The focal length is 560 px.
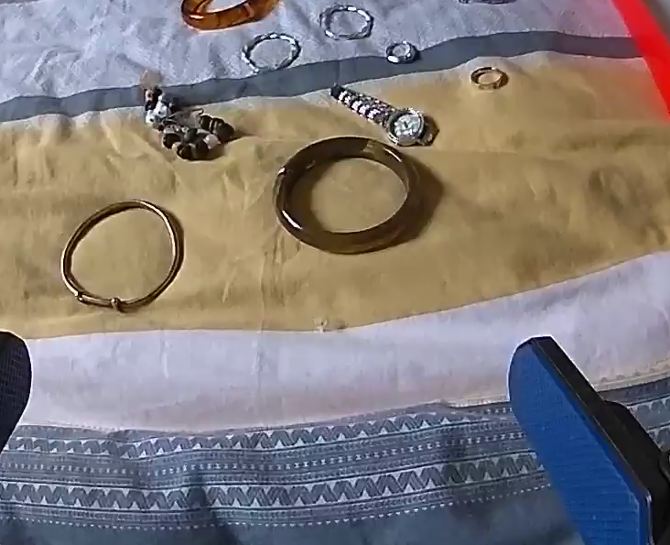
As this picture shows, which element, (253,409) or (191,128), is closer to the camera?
(253,409)

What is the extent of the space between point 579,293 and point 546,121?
114 mm

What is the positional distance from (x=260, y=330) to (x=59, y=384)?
102 millimetres

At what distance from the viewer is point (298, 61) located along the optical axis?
367 mm

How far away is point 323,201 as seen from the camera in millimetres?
294

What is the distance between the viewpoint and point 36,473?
0.201 m

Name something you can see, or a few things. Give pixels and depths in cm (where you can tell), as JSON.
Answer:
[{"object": "amber bangle", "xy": [231, 0]}, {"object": "thick olive bangle", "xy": [345, 208]}, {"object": "thin gold bangle", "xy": [123, 252]}, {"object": "wristwatch", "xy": [386, 116], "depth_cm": 33.2}]

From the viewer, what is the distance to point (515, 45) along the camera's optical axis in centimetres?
35.0

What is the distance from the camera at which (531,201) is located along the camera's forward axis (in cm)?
28.3

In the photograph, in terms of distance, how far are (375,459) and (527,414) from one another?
0.352 feet

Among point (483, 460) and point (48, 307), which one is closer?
point (483, 460)

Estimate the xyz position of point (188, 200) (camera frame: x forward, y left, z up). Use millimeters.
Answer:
(309, 83, 40)

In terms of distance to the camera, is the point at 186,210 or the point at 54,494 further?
the point at 186,210

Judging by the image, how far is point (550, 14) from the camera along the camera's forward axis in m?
0.373

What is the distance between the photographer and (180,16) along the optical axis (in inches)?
16.38

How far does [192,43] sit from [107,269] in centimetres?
19.9

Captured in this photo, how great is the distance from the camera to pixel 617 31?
0.362m

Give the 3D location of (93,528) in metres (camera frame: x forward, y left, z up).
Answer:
(0.189, 0.088, -0.103)
